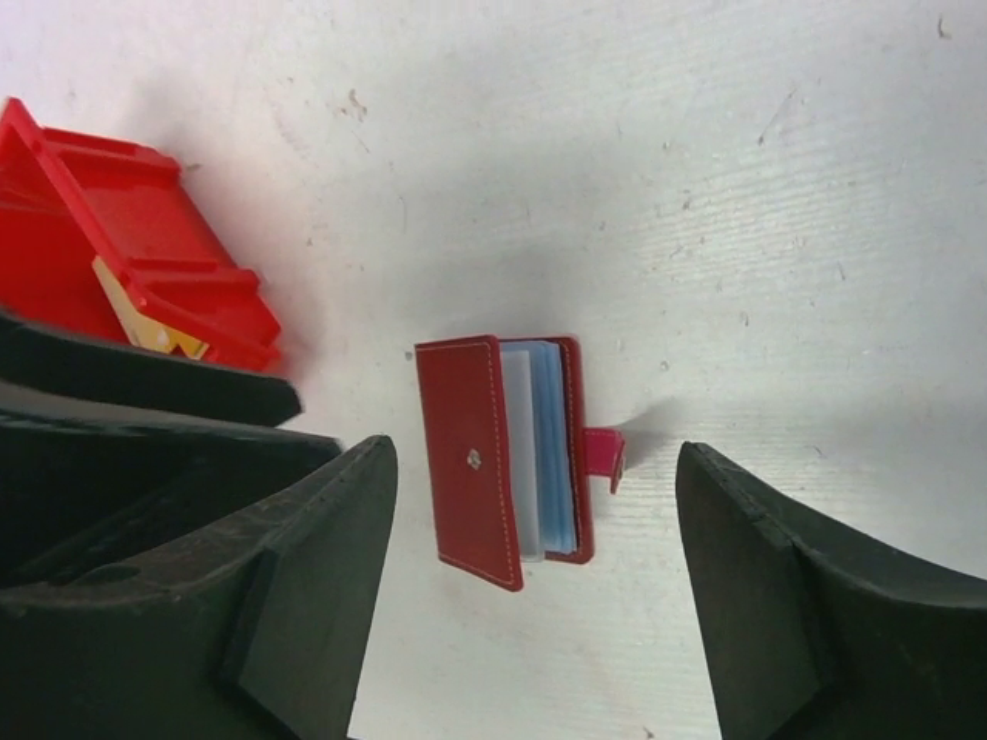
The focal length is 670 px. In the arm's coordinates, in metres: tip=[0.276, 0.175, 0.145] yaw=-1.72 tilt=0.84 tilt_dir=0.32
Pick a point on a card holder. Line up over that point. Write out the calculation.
Card holder: pixel (474, 454)
Spot straight below the gripper: (693, 368)
Offset right in the picture ≈ -0.083 m
Offset up in the picture ≈ -0.038 m
Picture right, in the arm's axes = (cos(yaw), sin(yaw)) = (cos(-1.72), sin(-1.72)) = (-0.149, -0.989)
Picture up, in the arm's axes = (-sin(yaw), cos(yaw)) = (0.989, -0.149)
Move = offset right · picture right + offset up · picture up = -0.083 · (-0.149, -0.989) + (-0.038) · (0.989, -0.149) = (-0.025, 0.088) m
Target = tip + move = (0.276, 0.175) + (-0.025, 0.088) = (0.251, 0.263) m
Length of the move = √((-0.025)² + 0.088²) = 0.091 m
Lined up to begin with (within 0.02 m)? 0.091 ≥ 0.02, so no
